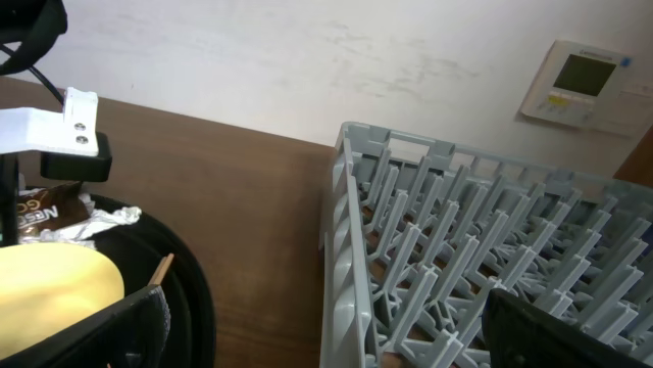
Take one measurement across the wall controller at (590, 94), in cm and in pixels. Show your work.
Physical size ≈ 12.8 cm
Endpoints: (583, 126), (601, 49)
Size in pixels = √((601 - 583)² + (126 - 49)²) = 79 px
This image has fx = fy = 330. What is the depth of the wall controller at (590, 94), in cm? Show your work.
Depth = focal length × physical size / size in pixels = 330 × 12.8 / 79 = 53.5 cm
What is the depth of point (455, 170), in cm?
49.3
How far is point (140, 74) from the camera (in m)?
0.57
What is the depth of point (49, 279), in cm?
23.5
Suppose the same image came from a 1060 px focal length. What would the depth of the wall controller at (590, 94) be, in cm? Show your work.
Depth = focal length × physical size / size in pixels = 1060 × 12.8 / 79 = 171.7 cm
